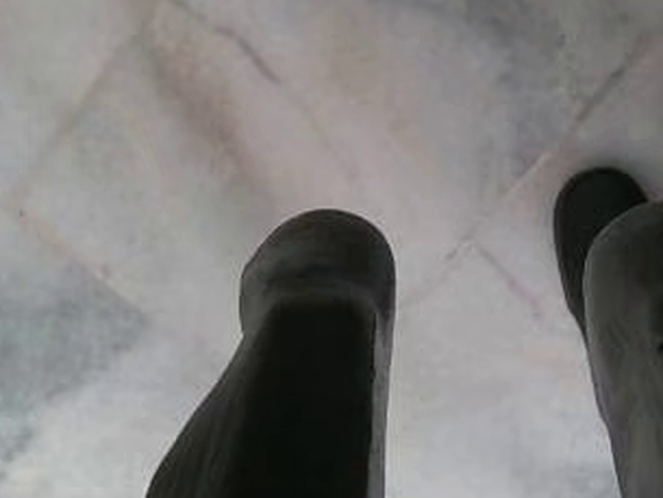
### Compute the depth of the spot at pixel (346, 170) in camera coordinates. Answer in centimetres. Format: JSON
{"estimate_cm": 60.3}

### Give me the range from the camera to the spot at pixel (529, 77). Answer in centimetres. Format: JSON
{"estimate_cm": 56.8}

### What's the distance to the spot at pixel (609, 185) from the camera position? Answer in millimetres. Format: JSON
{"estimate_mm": 549}

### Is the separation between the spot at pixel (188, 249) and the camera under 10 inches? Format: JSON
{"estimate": false}

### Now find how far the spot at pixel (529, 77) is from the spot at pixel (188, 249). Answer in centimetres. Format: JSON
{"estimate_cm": 26.3}

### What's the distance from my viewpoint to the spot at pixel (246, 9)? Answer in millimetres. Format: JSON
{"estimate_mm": 596}

